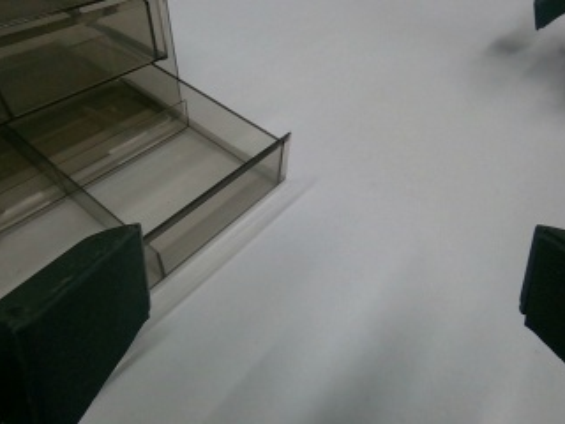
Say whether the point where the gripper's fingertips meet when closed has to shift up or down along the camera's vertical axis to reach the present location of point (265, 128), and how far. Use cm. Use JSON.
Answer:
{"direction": "up", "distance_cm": 5.8}

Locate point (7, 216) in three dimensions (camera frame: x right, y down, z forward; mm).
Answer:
(-121, 2, 174)

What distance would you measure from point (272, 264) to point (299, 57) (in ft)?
0.62

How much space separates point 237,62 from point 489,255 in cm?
21.1

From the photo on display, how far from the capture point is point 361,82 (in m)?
0.27

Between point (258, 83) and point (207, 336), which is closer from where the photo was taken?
point (207, 336)

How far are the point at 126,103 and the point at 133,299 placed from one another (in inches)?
7.12

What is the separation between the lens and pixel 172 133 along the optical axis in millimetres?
218

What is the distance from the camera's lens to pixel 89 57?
0.565 ft

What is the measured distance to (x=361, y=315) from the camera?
0.15 meters

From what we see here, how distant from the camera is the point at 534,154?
230mm

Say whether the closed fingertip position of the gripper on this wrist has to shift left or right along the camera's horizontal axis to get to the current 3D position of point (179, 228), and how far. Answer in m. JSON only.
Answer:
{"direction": "left", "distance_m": 0.053}

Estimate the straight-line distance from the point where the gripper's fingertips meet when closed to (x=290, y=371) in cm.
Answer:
5.6

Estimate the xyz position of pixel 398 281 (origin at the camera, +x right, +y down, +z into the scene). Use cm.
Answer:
(5.0, 3.0, 16.4)

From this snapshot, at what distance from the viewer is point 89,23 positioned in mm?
165

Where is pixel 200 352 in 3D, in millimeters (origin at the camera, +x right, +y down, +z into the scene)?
(-30, 51, 140)

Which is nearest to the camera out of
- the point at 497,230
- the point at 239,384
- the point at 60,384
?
the point at 60,384

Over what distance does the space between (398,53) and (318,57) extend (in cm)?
6.8

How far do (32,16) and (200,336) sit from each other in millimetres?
136

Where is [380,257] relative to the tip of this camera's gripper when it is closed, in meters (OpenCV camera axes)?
(0.030, 0.013, 0.059)

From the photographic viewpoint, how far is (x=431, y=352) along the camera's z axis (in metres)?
0.14

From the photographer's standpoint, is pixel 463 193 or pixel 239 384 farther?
pixel 463 193

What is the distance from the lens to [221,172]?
0.659ft

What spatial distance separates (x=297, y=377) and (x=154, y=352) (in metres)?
0.05

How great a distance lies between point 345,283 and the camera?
0.16 meters

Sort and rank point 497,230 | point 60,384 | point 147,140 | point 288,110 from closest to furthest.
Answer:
point 60,384, point 497,230, point 147,140, point 288,110

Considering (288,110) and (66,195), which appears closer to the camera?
(66,195)
